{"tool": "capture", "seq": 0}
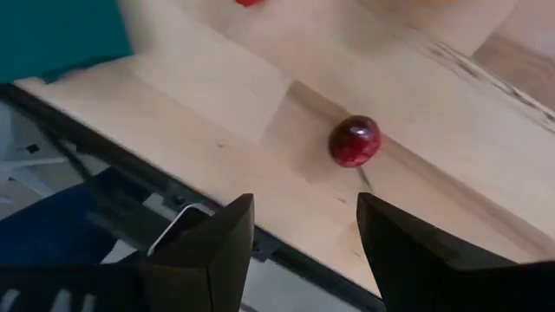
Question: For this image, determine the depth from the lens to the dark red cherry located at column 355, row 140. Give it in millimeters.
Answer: 118mm

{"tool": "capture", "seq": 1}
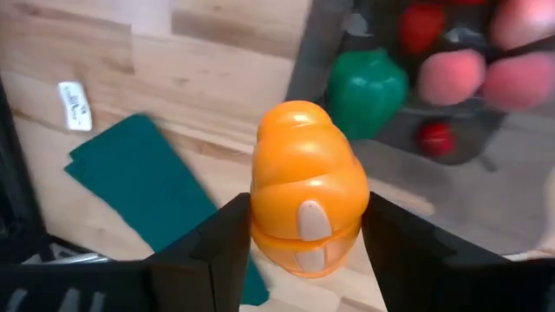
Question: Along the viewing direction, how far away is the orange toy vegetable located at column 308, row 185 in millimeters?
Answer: 86mm

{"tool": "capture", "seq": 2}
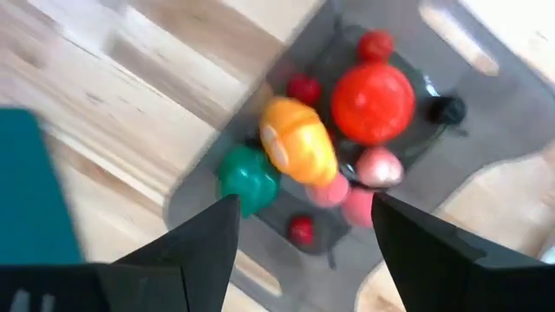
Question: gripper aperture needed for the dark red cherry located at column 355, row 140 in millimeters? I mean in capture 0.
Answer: 24mm

